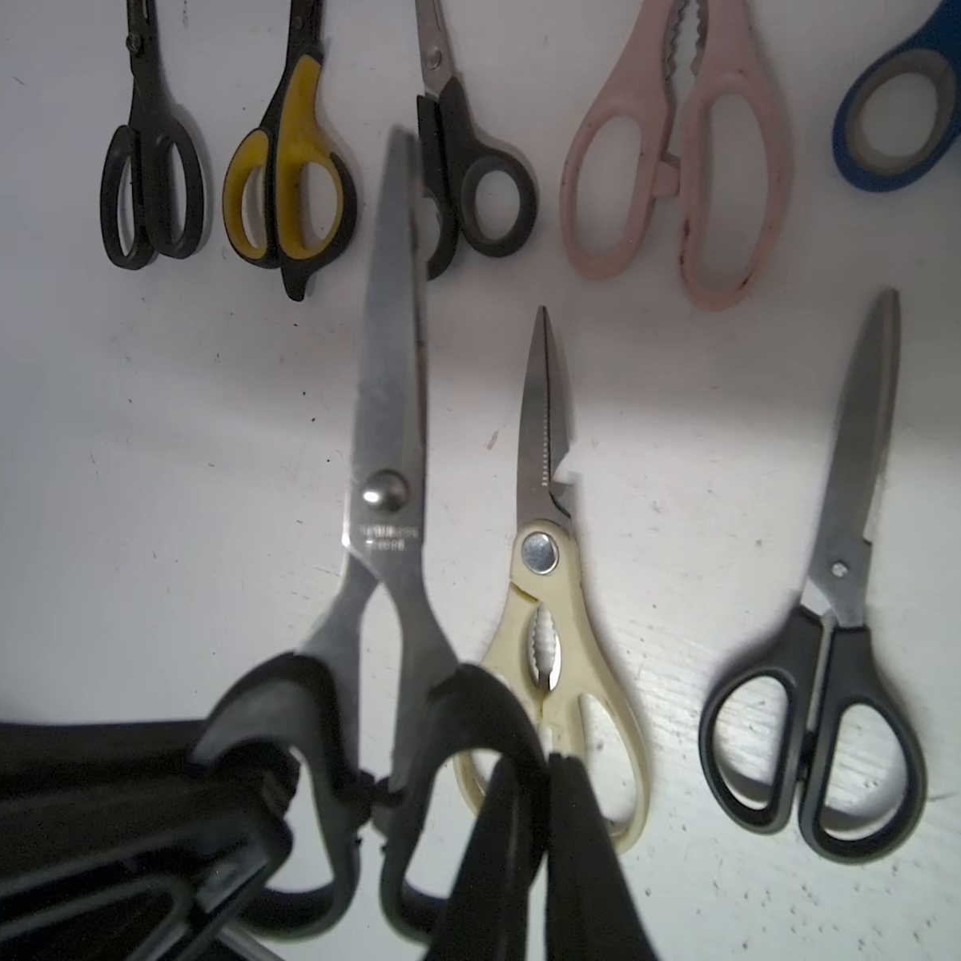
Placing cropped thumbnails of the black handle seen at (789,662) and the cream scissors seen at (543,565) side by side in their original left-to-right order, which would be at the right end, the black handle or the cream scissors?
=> The black handle.
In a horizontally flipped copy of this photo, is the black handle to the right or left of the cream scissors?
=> Left.
